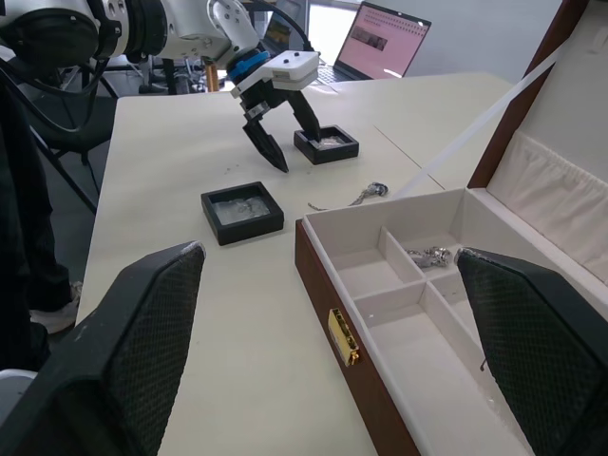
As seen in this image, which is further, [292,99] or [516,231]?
[292,99]

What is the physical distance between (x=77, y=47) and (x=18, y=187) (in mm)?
707

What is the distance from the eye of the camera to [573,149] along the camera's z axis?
28.5 centimetres

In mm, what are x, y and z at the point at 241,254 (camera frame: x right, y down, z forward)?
(-58, 25, 353)

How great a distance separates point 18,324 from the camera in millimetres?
778

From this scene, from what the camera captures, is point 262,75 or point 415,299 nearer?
point 415,299

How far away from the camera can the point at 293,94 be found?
1.455ft

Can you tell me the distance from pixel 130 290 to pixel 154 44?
0.371 m

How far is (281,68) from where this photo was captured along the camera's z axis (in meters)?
0.391

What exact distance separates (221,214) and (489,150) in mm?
266

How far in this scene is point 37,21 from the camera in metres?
0.274

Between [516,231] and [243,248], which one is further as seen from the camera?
[243,248]

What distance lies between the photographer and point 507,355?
80 millimetres

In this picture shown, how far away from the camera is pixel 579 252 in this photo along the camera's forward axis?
280 millimetres

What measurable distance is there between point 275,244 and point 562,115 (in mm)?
268

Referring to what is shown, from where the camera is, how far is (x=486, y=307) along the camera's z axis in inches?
3.49

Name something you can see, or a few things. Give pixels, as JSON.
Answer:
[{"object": "silver chain", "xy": [428, 253]}]

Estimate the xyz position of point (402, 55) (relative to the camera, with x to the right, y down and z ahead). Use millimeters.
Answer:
(291, -501, 1075)
